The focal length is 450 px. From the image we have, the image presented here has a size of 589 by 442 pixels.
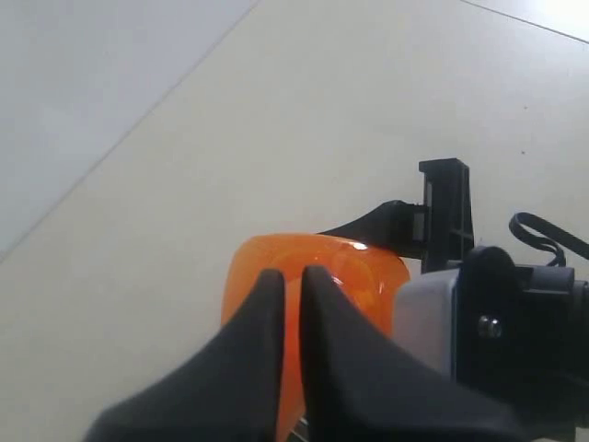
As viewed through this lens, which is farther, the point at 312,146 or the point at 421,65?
the point at 421,65

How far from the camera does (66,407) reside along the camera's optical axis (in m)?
0.371

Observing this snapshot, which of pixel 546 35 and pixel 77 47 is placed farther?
pixel 546 35

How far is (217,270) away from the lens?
0.426m

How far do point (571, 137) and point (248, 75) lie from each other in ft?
1.195

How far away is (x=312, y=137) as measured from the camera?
19.67 inches

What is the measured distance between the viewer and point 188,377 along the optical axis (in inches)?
2.64

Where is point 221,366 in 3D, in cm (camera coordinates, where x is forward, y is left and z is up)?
(7.0, 1.1, -2.5)

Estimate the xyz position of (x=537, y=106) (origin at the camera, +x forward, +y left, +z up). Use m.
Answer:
(0.506, -0.270, 0.104)

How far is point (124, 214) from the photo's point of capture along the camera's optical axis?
18.05 inches

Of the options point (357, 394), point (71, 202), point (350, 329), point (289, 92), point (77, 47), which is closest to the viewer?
point (357, 394)

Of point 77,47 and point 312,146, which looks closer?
point 77,47

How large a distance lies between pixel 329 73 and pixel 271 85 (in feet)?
0.238

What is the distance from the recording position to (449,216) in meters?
0.209

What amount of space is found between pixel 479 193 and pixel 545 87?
0.170 meters

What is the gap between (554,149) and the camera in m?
0.478

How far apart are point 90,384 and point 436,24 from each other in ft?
1.808

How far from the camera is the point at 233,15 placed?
596 millimetres

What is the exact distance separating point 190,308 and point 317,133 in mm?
229

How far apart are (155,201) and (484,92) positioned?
15.07 inches

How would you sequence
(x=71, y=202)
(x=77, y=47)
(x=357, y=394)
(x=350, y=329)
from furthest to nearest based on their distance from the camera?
1. (x=71, y=202)
2. (x=77, y=47)
3. (x=350, y=329)
4. (x=357, y=394)

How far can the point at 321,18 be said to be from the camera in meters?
0.594

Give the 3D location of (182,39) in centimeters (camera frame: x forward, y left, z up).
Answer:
(53.6, 12.9, 18.9)
